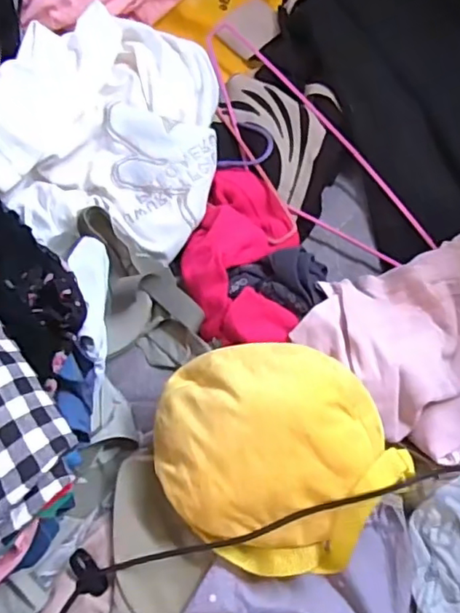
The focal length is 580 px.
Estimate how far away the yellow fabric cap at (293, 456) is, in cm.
45.7
